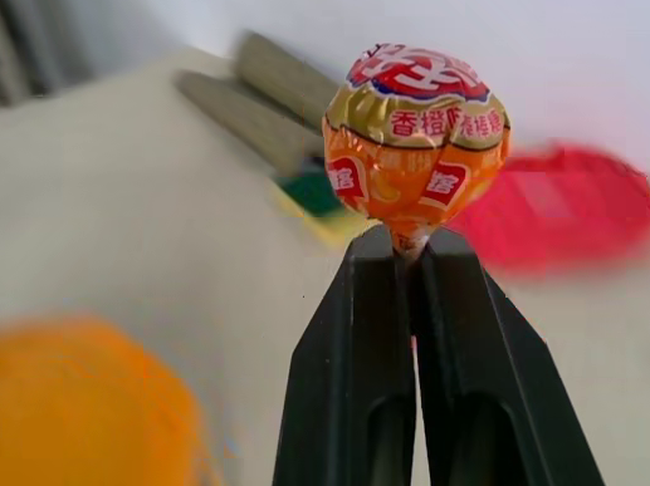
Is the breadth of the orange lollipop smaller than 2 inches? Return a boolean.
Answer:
true
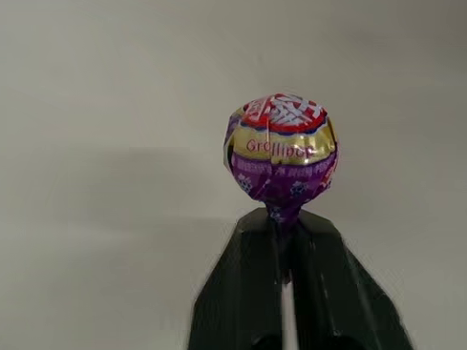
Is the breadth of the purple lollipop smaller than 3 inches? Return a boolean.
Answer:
true
